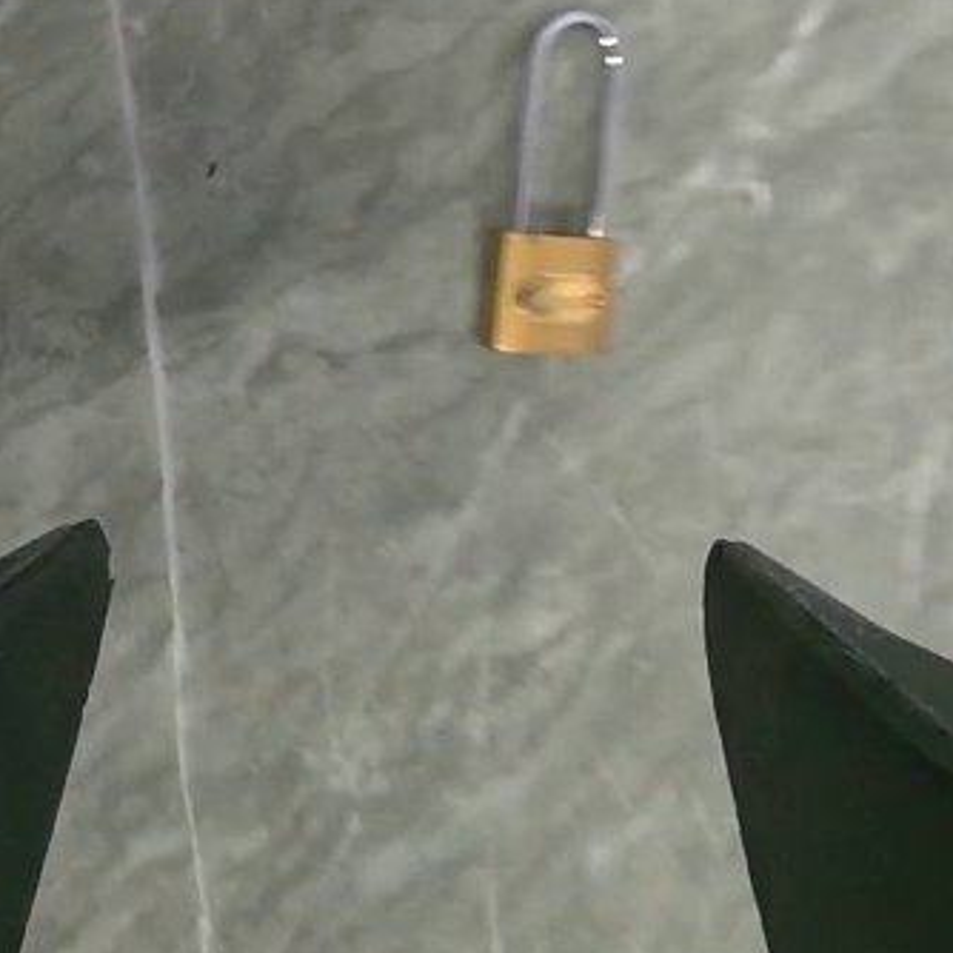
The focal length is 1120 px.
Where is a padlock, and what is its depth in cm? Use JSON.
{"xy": [552, 278], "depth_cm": 24.5}
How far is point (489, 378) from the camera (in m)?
0.256
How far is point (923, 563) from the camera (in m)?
0.350
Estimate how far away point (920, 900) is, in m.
0.081
